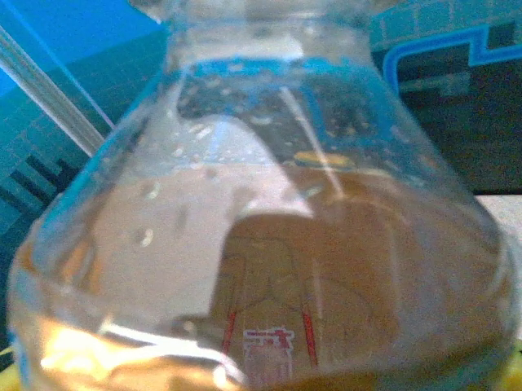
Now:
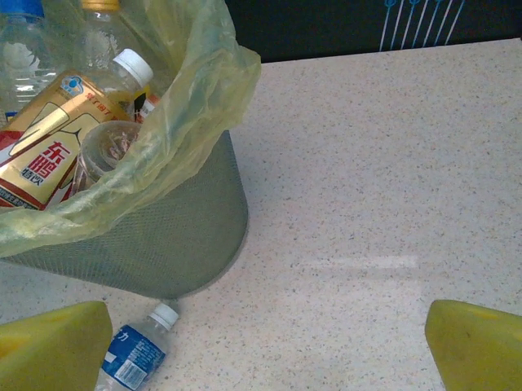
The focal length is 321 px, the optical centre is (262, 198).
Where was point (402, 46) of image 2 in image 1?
out of view
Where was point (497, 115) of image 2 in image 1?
out of view
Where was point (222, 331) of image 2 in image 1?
out of view
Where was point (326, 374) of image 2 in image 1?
out of view
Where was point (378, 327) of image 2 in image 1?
out of view
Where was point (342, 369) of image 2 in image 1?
out of view
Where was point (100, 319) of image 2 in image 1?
on the gripper
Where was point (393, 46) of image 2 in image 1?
out of view
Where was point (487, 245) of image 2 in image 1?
out of view
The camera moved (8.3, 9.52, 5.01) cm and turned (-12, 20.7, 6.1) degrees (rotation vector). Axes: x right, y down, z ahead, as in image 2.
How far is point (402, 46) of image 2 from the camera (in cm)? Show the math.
In image 1: out of view, so can't triangulate
Depth by eye ≈ 55.7 cm
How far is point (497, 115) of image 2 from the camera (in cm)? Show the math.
In image 1: out of view, so can't triangulate
Depth by eye ≈ 46.8 cm
